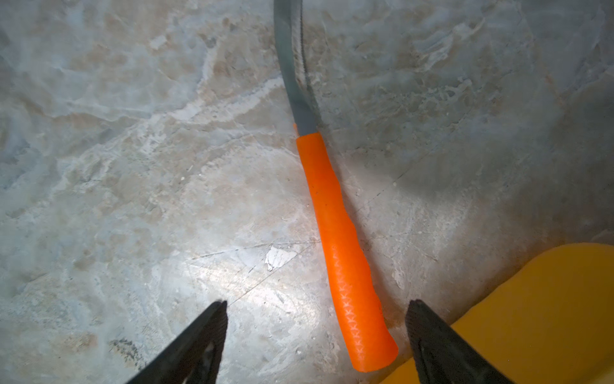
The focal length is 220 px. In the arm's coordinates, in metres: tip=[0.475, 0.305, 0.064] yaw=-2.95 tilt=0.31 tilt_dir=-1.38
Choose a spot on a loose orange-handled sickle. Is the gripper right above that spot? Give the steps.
Loose orange-handled sickle: at (342, 249)
Where the gripper would land: (313, 254)
Gap right in the picture ≈ 0.017 m
Gap up in the picture ≈ 0.010 m
Picture right, in the arm's axes = (cos(yaw), sin(yaw)) = (cos(-2.95), sin(-2.95)) = (-0.982, -0.190)
Picture up, in the arm's axes = (-sin(yaw), cos(yaw)) = (0.190, -0.982)
Move = gap right × picture right + gap up × picture up = 0.017 × (-0.982, -0.190) + 0.010 × (0.190, -0.982) = (-0.015, -0.013) m
Target = tip + move = (0.475, 0.305) + (-0.015, -0.013) = (0.460, 0.292) m
Length of the move = √((-0.015)² + (-0.013)²) = 0.01985 m
Lined up (within 0.02 m)? 0.01985 < 0.02, so yes
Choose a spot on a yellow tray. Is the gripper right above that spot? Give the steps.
Yellow tray: at (531, 316)
Where the gripper would land: (313, 254)
Gap right in the picture ≈ 0.111 m
Gap up in the picture ≈ -0.011 m
Picture right, in the arm's axes = (cos(yaw), sin(yaw)) = (cos(-2.95), sin(-2.95)) = (-0.982, -0.190)
Picture up, in the arm's axes = (-sin(yaw), cos(yaw)) = (0.190, -0.982)
Move = gap right × picture right + gap up × picture up = 0.111 × (-0.982, -0.190) + (-0.011) × (0.190, -0.982) = (-0.111, -0.010) m
Target = tip + move = (0.475, 0.305) + (-0.111, -0.010) = (0.364, 0.295) m
Length of the move = √((-0.111)² + (-0.010)²) = 0.111 m
Lined up (within 0.02 m)? 0.111 ≥ 0.02, so no
